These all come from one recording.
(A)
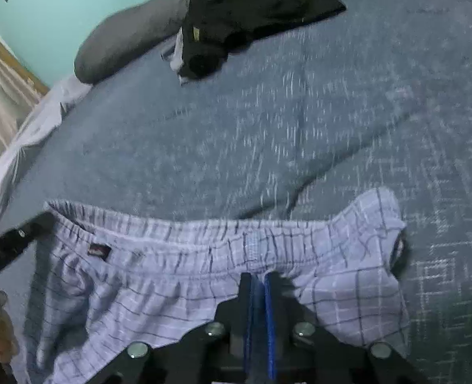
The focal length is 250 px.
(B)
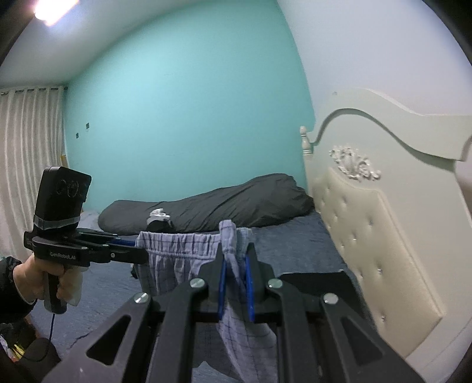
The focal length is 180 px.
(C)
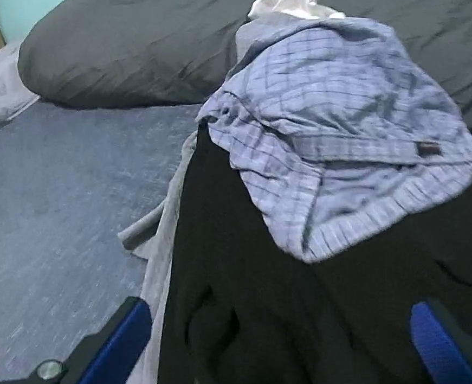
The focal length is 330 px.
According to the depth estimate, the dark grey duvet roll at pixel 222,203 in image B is 1192 mm from the camera.
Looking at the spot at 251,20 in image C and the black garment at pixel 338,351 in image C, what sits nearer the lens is the black garment at pixel 338,351 in image C.
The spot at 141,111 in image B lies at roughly 1321 mm from the camera.
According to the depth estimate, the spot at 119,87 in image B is 1273 mm from the camera.
